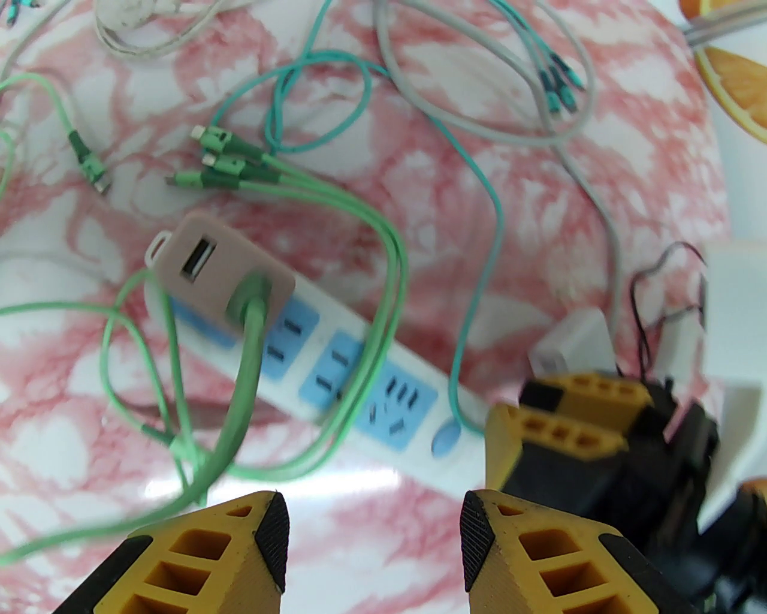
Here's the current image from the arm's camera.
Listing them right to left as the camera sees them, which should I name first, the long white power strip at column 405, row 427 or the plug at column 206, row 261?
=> The long white power strip.
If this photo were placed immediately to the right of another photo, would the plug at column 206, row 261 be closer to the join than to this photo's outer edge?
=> Yes.
